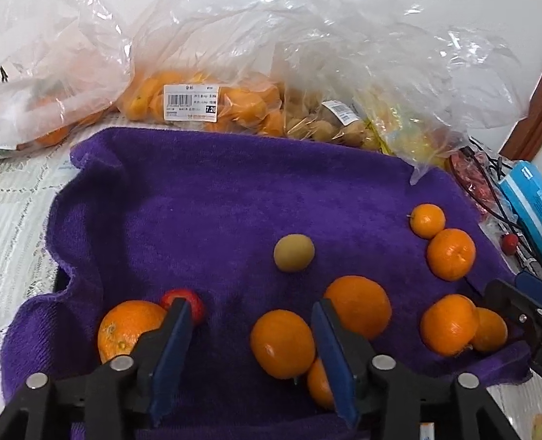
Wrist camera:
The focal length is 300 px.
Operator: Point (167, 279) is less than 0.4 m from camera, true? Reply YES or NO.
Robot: YES
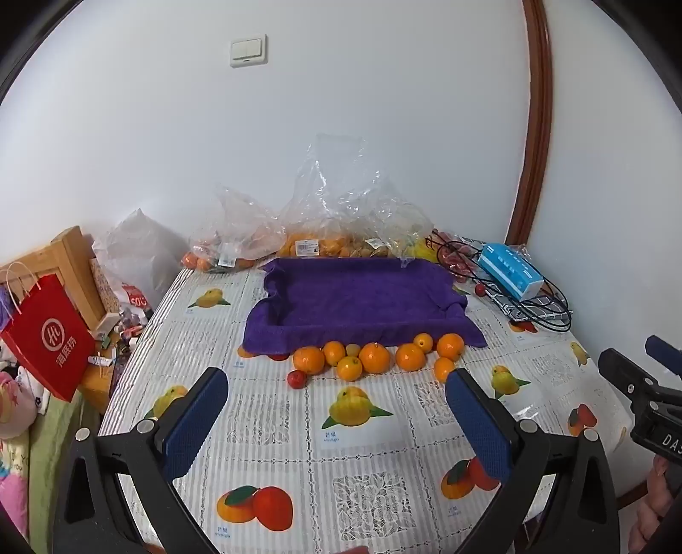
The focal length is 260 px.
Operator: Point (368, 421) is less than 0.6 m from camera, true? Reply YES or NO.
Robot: YES
